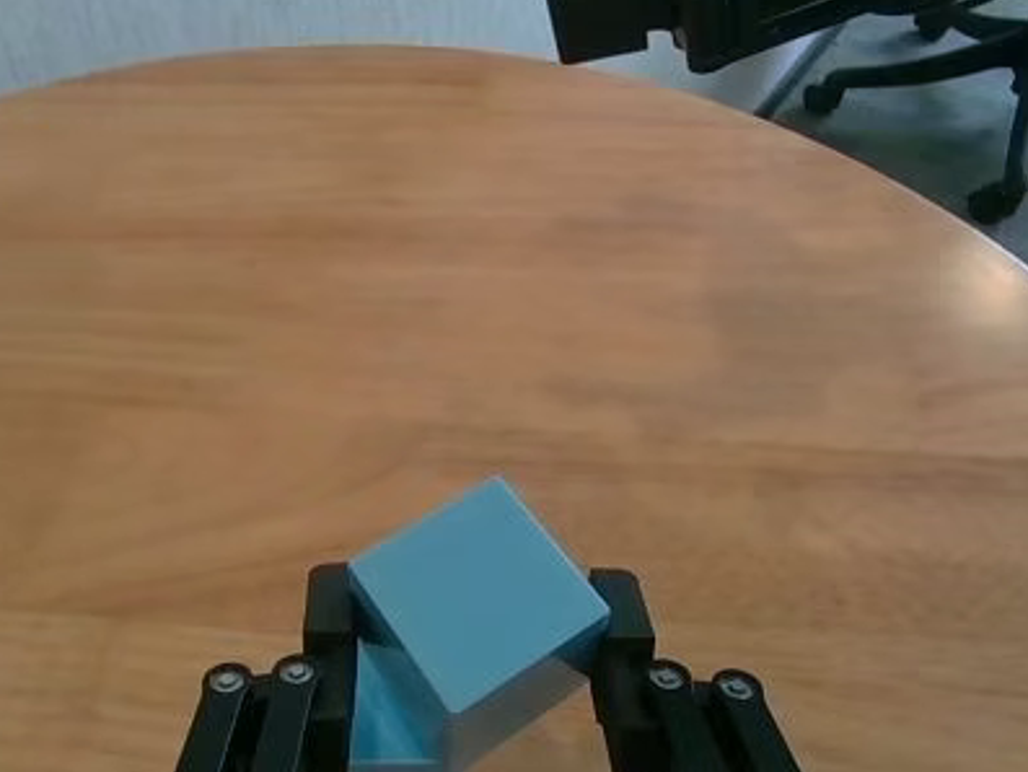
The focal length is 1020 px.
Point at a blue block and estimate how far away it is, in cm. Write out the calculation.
Location: (488, 610)
Edges: (411, 526), (541, 713)
Size in pixels = √((541 - 411)² + (713 - 526)²) = 228 px
Real size ≈ 3.7 cm
Distance = focal length × real size / size in pixels = 1020 × 3.7 / 228 = 16.6 cm
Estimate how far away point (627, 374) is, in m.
0.324
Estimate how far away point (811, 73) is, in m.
1.866
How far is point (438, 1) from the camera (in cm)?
79.8
